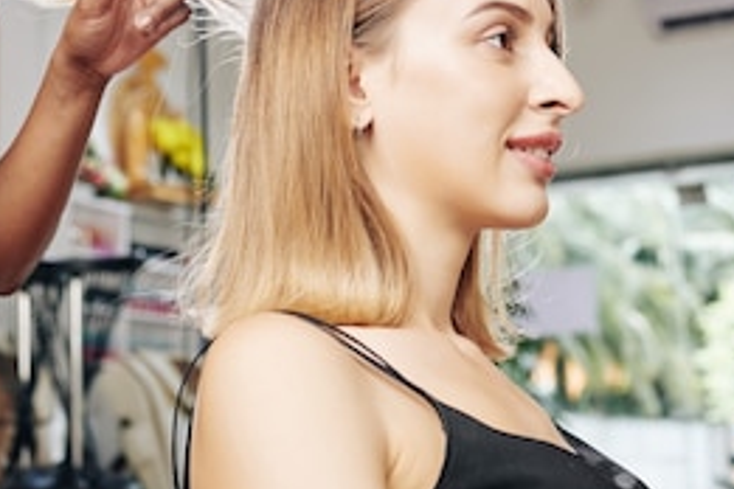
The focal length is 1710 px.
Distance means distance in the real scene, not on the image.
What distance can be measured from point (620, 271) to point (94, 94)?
6.07 metres

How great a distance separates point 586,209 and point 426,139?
6.36m

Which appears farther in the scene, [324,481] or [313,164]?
[313,164]

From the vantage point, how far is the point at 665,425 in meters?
7.24

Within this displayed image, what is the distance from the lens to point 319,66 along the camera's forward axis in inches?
48.1

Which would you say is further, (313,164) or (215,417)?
(313,164)

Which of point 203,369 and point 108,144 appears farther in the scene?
point 108,144

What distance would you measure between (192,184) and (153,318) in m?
0.57

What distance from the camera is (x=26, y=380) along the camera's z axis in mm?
5305

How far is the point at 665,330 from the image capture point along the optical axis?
7.26 metres

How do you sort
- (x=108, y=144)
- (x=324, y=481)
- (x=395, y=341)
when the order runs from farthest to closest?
(x=108, y=144) > (x=395, y=341) > (x=324, y=481)

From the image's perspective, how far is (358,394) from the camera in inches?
40.5

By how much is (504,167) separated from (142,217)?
5.61 m

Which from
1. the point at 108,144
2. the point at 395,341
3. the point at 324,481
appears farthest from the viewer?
the point at 108,144

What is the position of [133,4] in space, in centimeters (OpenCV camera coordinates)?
(-20, -20, 143)

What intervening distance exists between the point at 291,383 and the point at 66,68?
57 cm

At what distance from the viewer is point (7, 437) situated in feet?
18.1

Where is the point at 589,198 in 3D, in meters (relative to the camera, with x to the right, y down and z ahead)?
(0.97, -0.20, 7.52)

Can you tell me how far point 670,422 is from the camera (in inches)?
284

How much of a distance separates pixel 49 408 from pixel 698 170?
299cm

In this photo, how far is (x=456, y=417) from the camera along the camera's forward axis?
1104 mm

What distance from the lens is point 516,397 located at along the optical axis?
129cm

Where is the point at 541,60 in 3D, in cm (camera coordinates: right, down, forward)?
(13, -13, 125)
